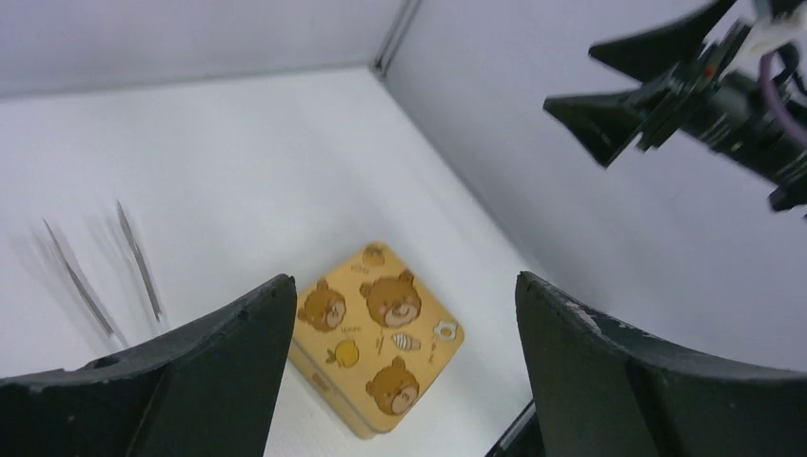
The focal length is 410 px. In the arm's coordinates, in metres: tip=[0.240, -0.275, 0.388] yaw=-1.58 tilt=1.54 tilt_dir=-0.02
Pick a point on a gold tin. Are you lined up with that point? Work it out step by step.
Gold tin: pixel (379, 337)
Spot straight below the gripper: (254, 453)
Gap right in the image ≈ 0.110 m
Gap up in the image ≈ 0.123 m
Image right, in the arm's axes = (cos(yaw), sin(yaw)) = (cos(-1.58), sin(-1.58)) = (-0.009, -1.000)
Image up, in the arm's axes = (-sin(yaw), cos(yaw)) = (1.000, -0.009)
Move = gap right × image right + gap up × image up = 0.110 × (-0.009, -1.000) + 0.123 × (1.000, -0.009) = (0.122, -0.111) m
Goal = tip + move = (0.240, -0.275) + (0.122, -0.111) = (0.362, -0.386) m
Distance to move = √(0.122² + (-0.111)²) = 0.165 m
Lined up (within 0.02 m)? 0.165 ≥ 0.02, so no
